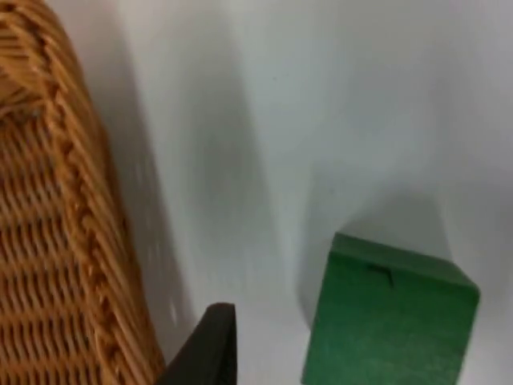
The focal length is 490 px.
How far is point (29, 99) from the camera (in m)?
0.223
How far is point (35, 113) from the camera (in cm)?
22.7
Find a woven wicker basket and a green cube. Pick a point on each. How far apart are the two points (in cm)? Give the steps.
Woven wicker basket: at (75, 325), depth ≈ 22.9 cm
Green cube: at (394, 316), depth ≈ 16.0 cm
Gap across the image ≈ 13.0 cm
Depth gap = 22.9 - 16.0 = 6.9 cm
Straight-line distance = √(gap across the image² + depth gap²) = √(13.0² + 6.9²) = 14.7 cm
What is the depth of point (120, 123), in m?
0.232
